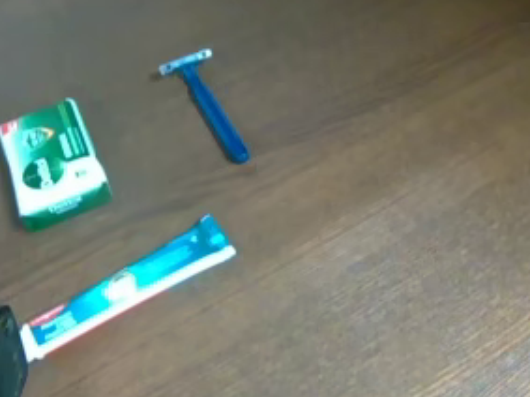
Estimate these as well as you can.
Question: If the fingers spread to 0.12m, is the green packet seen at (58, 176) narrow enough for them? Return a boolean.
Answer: true

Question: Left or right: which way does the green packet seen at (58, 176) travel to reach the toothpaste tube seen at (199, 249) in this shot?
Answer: right

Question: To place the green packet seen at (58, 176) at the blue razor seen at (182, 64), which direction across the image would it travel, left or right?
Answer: right

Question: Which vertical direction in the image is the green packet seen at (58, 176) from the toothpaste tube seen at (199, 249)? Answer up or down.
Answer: up

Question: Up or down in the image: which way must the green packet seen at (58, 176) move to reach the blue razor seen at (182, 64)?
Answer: up

